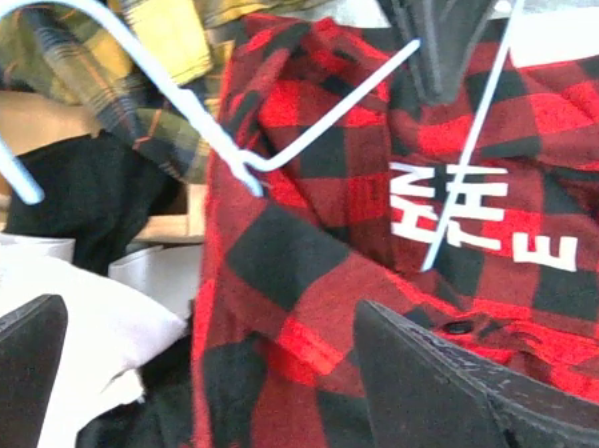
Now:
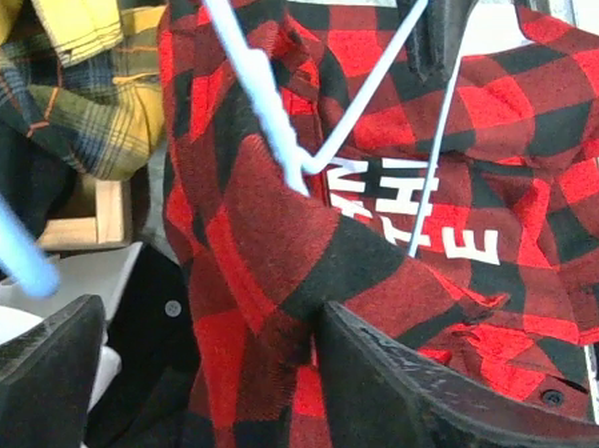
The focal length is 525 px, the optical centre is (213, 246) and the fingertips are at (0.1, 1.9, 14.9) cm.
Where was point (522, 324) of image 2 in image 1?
[594, 332]
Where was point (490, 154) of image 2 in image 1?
[564, 159]
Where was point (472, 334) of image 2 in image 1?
[534, 337]
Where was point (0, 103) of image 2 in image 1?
[115, 123]
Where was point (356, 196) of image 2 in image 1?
[425, 201]
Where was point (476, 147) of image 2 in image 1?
[546, 153]
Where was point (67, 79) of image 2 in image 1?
[170, 102]
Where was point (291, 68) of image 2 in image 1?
[353, 84]
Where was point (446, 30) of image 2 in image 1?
[434, 66]
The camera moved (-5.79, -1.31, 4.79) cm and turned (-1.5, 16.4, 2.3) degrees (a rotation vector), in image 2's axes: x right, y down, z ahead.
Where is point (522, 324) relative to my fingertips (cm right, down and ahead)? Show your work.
In image 1: (594, 332)
Lens distortion: small
Without the rotation = (594, 332) rotated by (1.5, -16.4, -2.3) degrees = (401, 296)
Disparity in x = 401 − 522 = -121 px
Pixels from centre = 401 − 213 = 188 px
Depth = (focal length × move right − pixels from centre × move ahead) ÷ disparity = (525 × (-5.79) − 188 × 4.79) ÷ (-121) = (-3039.75 − 900.52) ÷ (-121) = -3940.27 ÷ (-121) = 32.6 cm
Right of the camera ≈ 19.4 cm
Down from the camera ≈ 4.9 cm
Offset = (right, down, depth) − fingertips = (19.4, 4.9, 32.6) − (0.1, 1.9, 14.9) = (19.3, 3.0, 17.7) cm
Between the fingers? no
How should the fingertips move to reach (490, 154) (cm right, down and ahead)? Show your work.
In image 1: (564, 159)
Lens distortion: small
Without the rotation = (564, 159) rotated by (1.5, -16.4, -2.3) degrees = (375, 147)
Disparity in x = 375 − 490 = -115 px
Pixels from centre = 375 − 213 = 162 px
Depth = (focal length × move right − pixels from centre × move ahead) ÷ disparity = (525 × (-5.79) − 162 × 4.79) ÷ (-115) = (-3039.75 − 775.98) ÷ (-115) = -3815.73 ÷ (-115) = 33.2 cm
Right of the camera ≈ 17.7 cm
Down from the camera ≈ -5.9 cm
Offset = (right, down, depth) − fingertips = (17.7, -5.9, 33.2) − (0.1, 1.9, 14.9) = (17.6, -7.8, 18.3) cm
Between the fingers? no
